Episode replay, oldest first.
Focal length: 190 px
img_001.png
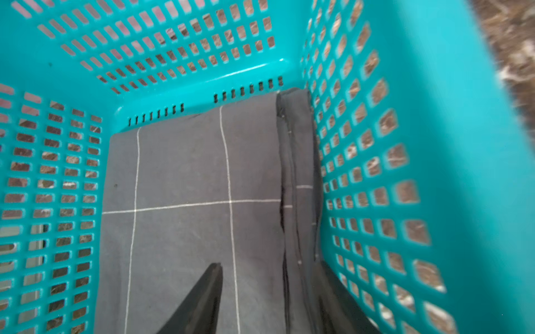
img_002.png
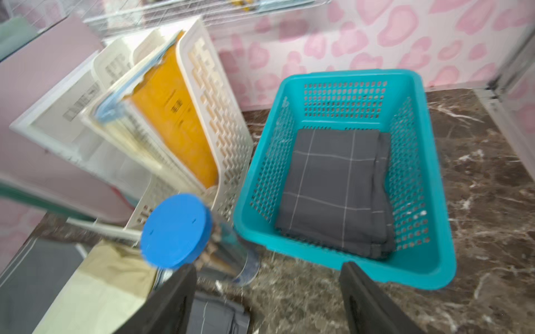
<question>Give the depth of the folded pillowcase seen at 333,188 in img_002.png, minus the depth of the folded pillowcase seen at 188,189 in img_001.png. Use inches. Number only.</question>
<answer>6.9</answer>
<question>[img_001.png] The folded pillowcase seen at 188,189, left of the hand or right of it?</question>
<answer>left</answer>
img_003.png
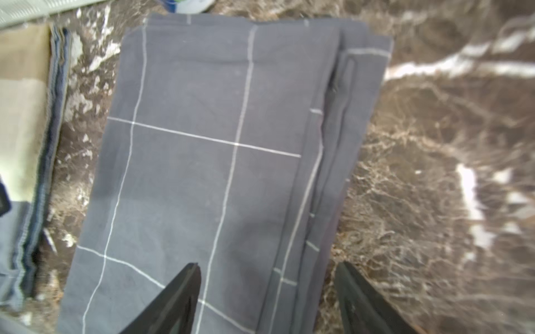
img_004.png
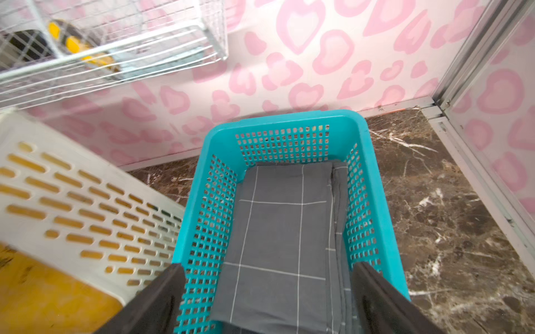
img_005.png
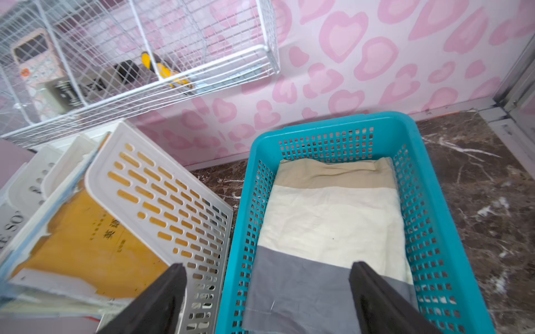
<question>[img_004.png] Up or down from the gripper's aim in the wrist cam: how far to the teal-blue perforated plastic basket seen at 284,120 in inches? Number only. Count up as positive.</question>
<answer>0.5</answer>
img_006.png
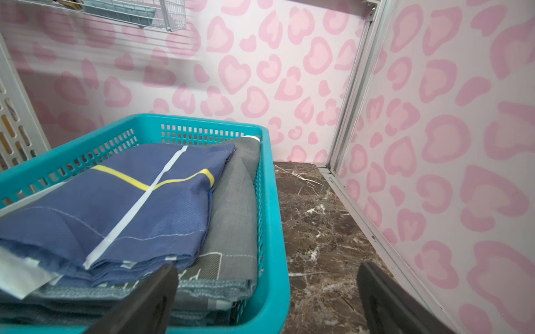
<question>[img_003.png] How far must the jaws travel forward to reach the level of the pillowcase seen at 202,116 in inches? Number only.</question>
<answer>2.6</answer>
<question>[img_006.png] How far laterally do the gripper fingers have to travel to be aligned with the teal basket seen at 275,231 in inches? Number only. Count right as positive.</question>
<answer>0.3</answer>
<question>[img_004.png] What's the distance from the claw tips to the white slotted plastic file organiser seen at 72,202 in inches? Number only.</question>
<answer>8.8</answer>
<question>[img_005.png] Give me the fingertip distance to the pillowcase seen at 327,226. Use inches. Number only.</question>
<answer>8.6</answer>
